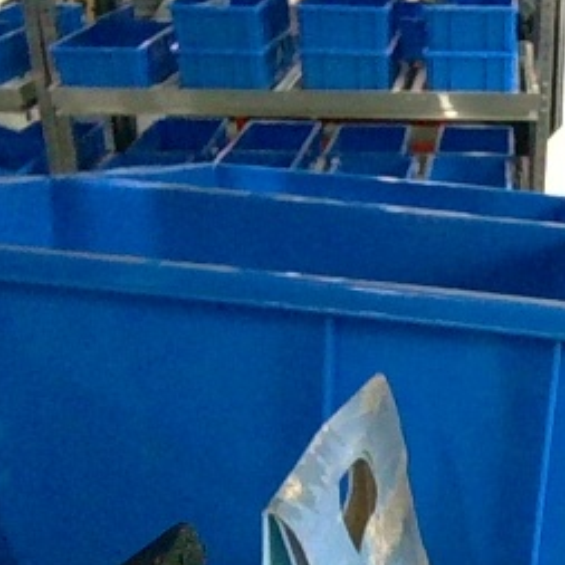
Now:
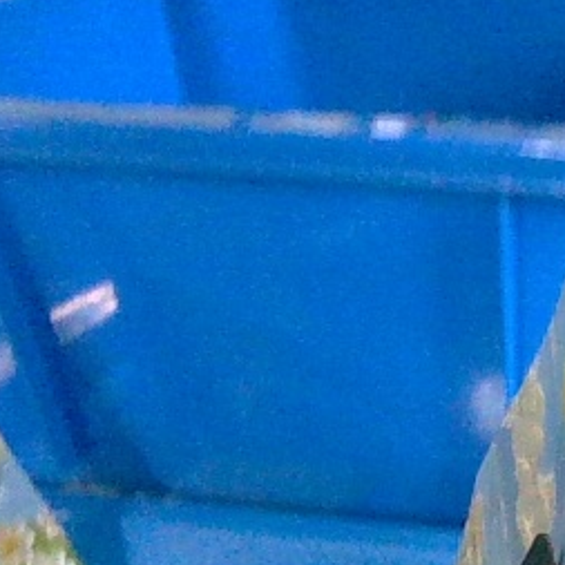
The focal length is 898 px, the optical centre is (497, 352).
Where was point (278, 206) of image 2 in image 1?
[164, 324]
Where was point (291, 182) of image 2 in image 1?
[177, 305]
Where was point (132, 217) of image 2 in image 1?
[48, 329]
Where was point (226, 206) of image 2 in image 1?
[125, 323]
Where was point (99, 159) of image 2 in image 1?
[33, 283]
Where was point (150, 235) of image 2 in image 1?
[60, 344]
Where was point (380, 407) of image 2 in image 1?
[222, 486]
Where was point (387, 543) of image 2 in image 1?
out of view
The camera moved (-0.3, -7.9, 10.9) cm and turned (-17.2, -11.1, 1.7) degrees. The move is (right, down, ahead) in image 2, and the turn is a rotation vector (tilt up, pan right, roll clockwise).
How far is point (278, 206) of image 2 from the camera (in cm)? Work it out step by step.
In image 1: (164, 324)
Lens distortion: small
Without the rotation = (164, 324) rotated by (17.2, 11.1, -1.7) degrees = (335, 59)
Shift in y = 59 − 206 = -147 px
Pixels from centre = 59 − 352 = -293 px
Depth = (focal length × move down − pixels from centre × move ahead) / shift = (898 × (-7.9) − (-293) × 10.9) / (-147) = (-7094.2 − (-3193.7)) / (-147) = -3900.5 / (-147) = 26.5 cm
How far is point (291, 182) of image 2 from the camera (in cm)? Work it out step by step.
In image 1: (177, 305)
Lens distortion: small
Without the rotation = (177, 305) rotated by (17.2, 11.1, -1.7) degrees = (345, 38)
Shift in y = 38 − 182 = -144 px
Pixels from centre = 38 − 352 = -314 px
Depth = (focal length × move down − pixels from centre × move ahead) / shift = (898 × (-7.9) − (-314) × 10.9) / (-144) = (-7094.2 − (-3422.6)) / (-144) = -3671.6 / (-144) = 25.5 cm
